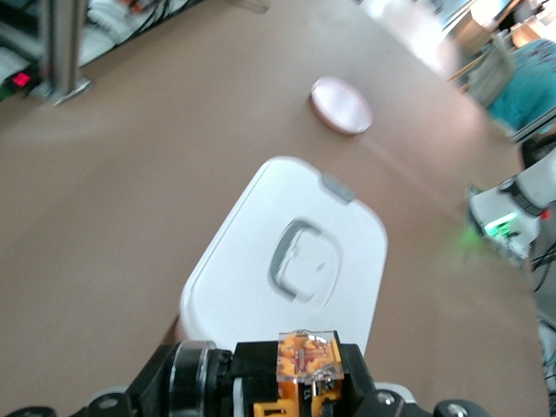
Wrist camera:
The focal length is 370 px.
Prompt: What's the distance to point (265, 348) from the camera position?
Response: 14.1 centimetres

Prompt: For this image, determine the depth of point (137, 123).
Response: 66.7 centimetres

Prompt: I want to know how far point (446, 127) is from the camera.
Response: 127.9 centimetres

